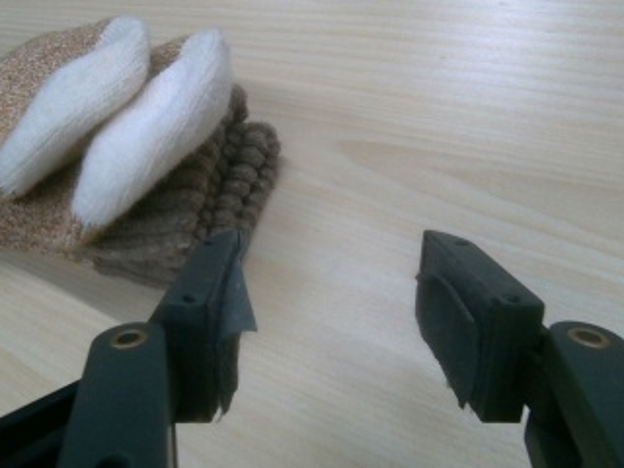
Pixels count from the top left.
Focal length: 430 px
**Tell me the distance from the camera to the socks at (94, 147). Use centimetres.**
The camera is 14.5 cm from the socks at (94, 147).

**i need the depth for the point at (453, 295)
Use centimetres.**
About 8.3 cm.

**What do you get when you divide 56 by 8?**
Dividing 56 by 8 gives 7.

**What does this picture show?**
A folded brown and white knitted item lies on a pale wood-grain surface, with two dark gripper jaws open in front of it.

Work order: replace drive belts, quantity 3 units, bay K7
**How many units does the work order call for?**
3 units

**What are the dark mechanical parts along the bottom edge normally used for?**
Gripping and picking up objects

